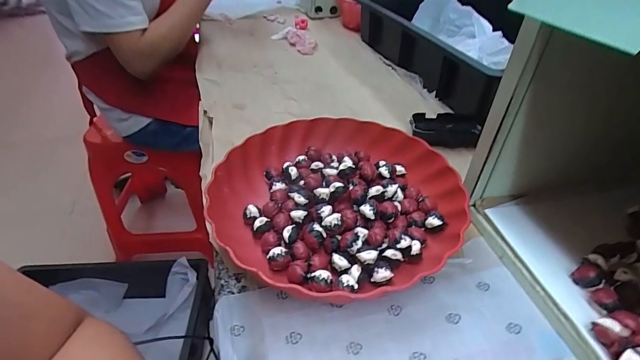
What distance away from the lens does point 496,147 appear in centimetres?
31.3

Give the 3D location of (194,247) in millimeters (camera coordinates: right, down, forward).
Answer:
(-399, 216, 1097)

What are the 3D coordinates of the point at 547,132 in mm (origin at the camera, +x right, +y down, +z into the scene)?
(209, -43, 316)

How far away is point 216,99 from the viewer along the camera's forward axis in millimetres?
579

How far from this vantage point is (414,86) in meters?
0.580

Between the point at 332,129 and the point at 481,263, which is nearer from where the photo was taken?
the point at 481,263

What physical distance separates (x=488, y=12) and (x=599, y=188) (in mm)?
457

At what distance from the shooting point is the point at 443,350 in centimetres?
26.0

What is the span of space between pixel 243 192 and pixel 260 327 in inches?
5.91

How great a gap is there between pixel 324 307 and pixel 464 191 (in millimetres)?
165

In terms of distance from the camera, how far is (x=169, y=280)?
99.9cm

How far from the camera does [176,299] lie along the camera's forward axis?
0.958m

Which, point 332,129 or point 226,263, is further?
point 332,129

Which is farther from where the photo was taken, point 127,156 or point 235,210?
point 127,156

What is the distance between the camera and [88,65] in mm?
701

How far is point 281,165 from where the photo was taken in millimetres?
406

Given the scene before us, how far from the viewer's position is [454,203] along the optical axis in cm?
32.8

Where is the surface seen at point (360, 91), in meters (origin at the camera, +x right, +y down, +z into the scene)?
(0.068, -0.148, 0.575)

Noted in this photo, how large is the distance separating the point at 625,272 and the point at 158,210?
144.1 cm

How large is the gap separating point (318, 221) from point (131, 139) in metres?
0.717

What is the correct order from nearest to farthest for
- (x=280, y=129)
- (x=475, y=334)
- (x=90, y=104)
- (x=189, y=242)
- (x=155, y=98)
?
(x=475, y=334)
(x=280, y=129)
(x=155, y=98)
(x=90, y=104)
(x=189, y=242)

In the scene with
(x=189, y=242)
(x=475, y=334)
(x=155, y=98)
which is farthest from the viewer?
(x=189, y=242)

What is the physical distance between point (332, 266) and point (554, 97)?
24.0 centimetres
